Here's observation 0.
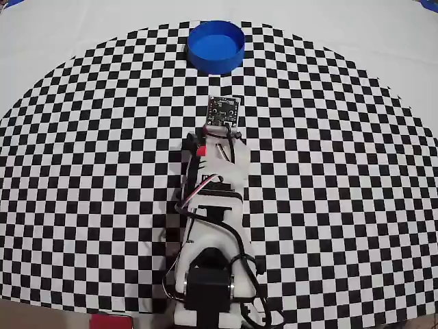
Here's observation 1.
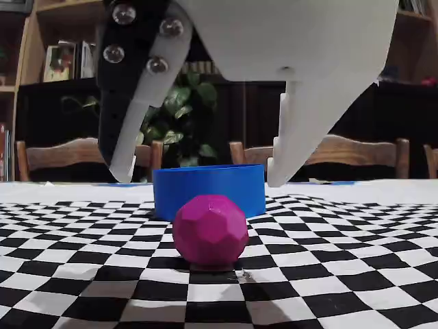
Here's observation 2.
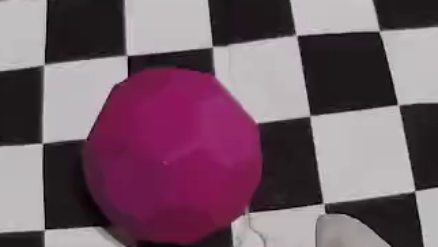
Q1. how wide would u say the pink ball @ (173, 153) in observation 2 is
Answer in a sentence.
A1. To fit around the pink ball @ (173, 153) in observation 2, the fingers should spread 3.4 cm.

